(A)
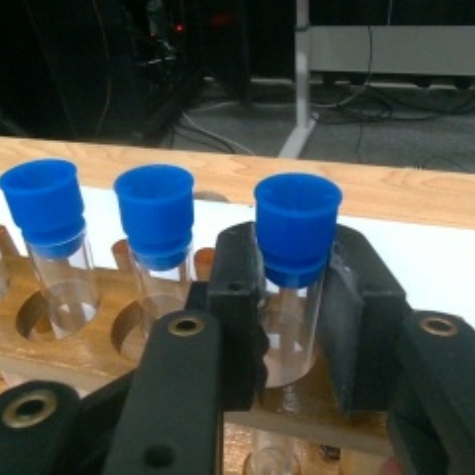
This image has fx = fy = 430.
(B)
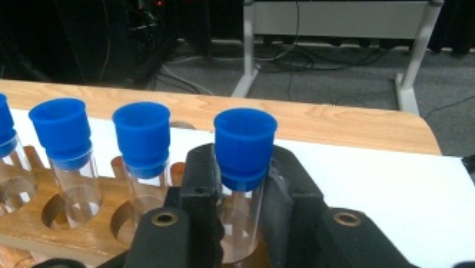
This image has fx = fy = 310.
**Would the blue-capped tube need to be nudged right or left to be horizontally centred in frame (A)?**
right

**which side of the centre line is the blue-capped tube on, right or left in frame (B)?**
left

